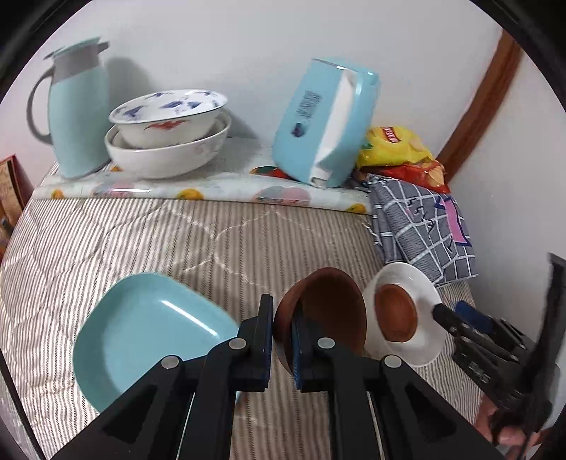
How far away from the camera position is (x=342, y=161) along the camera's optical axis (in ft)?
0.825

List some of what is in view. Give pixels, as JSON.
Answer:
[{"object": "thermos", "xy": [80, 109]}]

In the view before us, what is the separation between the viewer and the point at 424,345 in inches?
7.41

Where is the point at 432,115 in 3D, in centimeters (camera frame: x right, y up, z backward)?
(37.9, 32.2, -36.6)

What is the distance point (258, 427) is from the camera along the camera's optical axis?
147 millimetres

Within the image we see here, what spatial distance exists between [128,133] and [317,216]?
28.5 cm

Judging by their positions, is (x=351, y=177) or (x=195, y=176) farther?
(x=351, y=177)

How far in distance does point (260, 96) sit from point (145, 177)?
0.253m

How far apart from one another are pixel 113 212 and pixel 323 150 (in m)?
0.300

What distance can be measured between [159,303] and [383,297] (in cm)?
23.4

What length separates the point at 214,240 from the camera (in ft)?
0.813

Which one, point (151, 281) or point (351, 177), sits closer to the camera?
point (151, 281)

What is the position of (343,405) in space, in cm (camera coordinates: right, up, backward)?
(1.8, -4.3, -4.6)

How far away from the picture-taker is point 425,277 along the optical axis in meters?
0.222

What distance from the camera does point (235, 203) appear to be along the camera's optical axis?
0.936 ft

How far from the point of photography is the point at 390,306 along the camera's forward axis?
22.1cm

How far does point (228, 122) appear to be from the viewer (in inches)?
10.81

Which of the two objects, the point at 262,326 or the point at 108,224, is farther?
the point at 108,224
